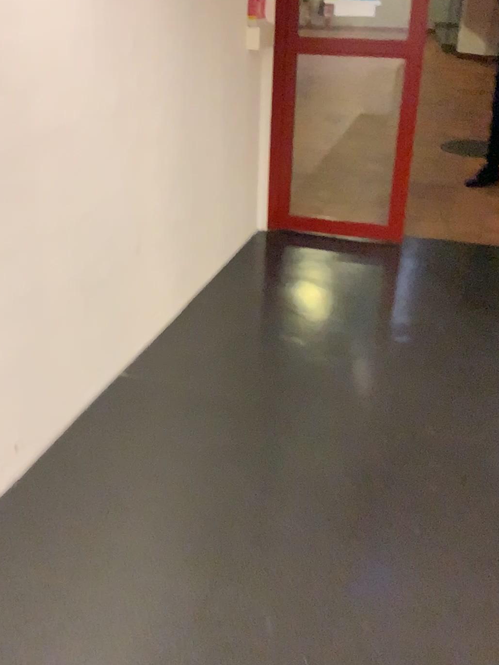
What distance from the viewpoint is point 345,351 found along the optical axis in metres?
3.28

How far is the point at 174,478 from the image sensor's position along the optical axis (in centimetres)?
244

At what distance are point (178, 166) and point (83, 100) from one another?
35.3 inches

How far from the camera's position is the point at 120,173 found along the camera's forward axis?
2.77m

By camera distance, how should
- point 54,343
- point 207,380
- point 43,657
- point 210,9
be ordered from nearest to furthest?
point 43,657 < point 54,343 < point 207,380 < point 210,9

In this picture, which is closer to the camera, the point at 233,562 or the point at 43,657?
the point at 43,657

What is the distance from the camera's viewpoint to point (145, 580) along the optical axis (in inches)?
80.4

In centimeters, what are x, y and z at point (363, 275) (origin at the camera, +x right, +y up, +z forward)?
(59, 30, 402)

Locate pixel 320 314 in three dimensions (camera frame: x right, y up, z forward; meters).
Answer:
(0.33, 0.08, 3.59)

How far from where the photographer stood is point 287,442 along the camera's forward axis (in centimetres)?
266

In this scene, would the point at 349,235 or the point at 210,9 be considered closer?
the point at 210,9

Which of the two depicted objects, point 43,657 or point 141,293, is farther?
point 141,293

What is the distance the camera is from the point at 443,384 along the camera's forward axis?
305 centimetres

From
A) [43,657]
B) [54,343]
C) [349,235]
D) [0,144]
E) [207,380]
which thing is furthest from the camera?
[349,235]

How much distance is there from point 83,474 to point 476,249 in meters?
2.78

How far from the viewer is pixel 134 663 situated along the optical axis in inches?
70.6

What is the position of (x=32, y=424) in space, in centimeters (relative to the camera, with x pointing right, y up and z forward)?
(-69, -29, 247)

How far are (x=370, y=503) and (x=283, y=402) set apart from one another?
2.09 ft

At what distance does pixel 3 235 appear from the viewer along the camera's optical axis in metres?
2.13

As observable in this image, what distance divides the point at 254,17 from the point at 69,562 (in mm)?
3014

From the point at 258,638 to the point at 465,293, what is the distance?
2405mm

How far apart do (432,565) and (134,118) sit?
181cm

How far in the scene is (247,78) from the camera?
4.07 meters
